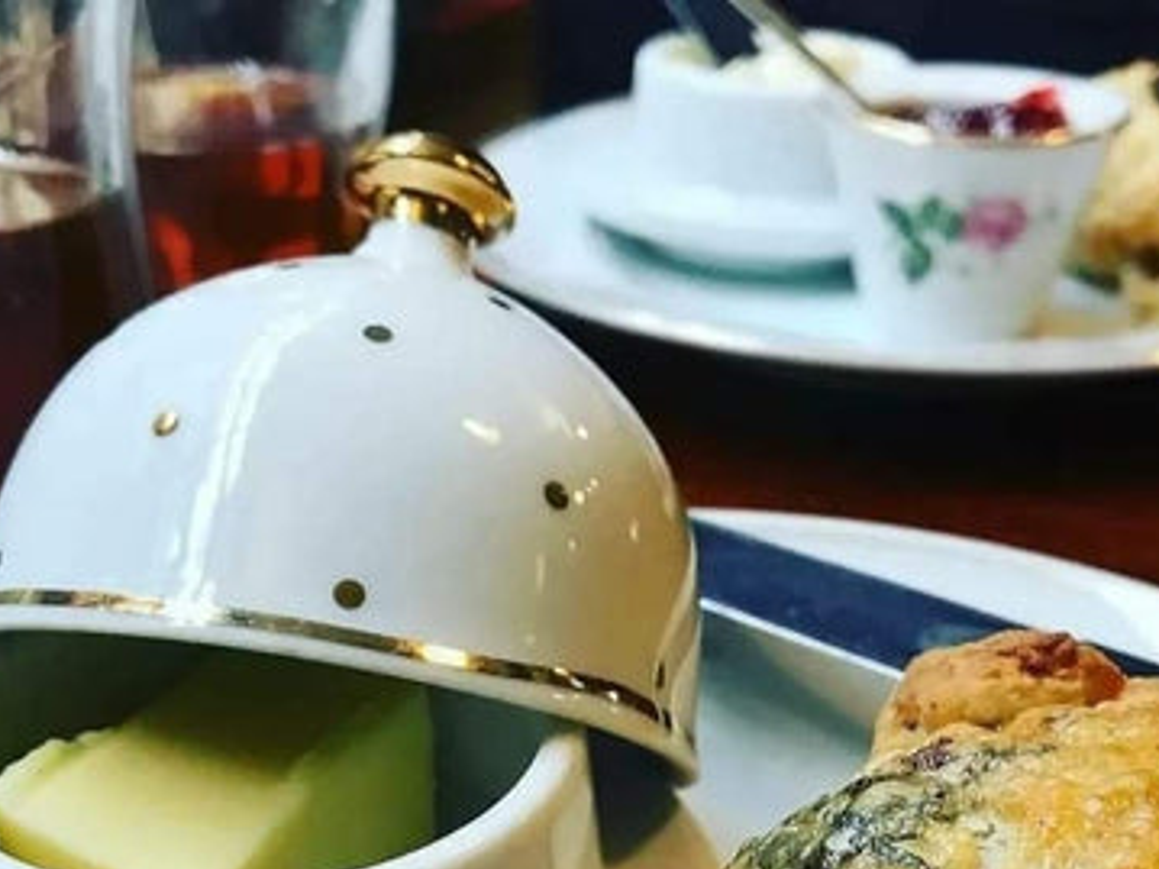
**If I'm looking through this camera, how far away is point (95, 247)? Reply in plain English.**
From the viewpoint of this photo, point (95, 247) is 54 centimeters away.

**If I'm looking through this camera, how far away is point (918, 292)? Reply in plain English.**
From the viewpoint of this photo, point (918, 292) is 65 centimeters away.

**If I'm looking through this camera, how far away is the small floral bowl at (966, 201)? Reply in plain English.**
From the viewpoint of this photo, the small floral bowl at (966, 201) is 64 centimeters away.

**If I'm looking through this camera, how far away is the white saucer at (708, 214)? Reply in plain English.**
From the viewpoint of this photo, the white saucer at (708, 214) is 69 centimeters away.

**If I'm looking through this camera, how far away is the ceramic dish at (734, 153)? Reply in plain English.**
From the viewpoint of this photo, the ceramic dish at (734, 153) is 72 centimeters away.

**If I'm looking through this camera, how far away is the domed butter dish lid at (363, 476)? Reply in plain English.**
From the viewpoint of this photo, the domed butter dish lid at (363, 476) is 42 centimeters away.

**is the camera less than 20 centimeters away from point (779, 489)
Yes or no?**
No

